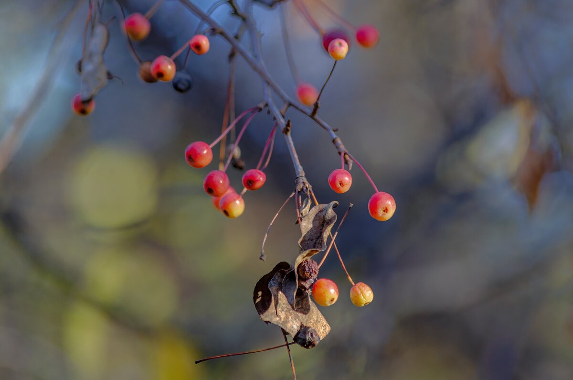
Query: how far between the fruit stem attachment at (243, 353) and the curled dry leaf at (284, 310)
Reply in plain English.
Result: Estimated: 0.8 in.
Query: Camera-to-fruit stem attachment at (243, 353) range? Reply in plain English.
Result: The fruit stem attachment at (243, 353) sits about 5.8 in away.
Query: Actual length of the fruit stem attachment at (243, 353), please. Reply in plain English.
Result: About 1.3 in, I think.
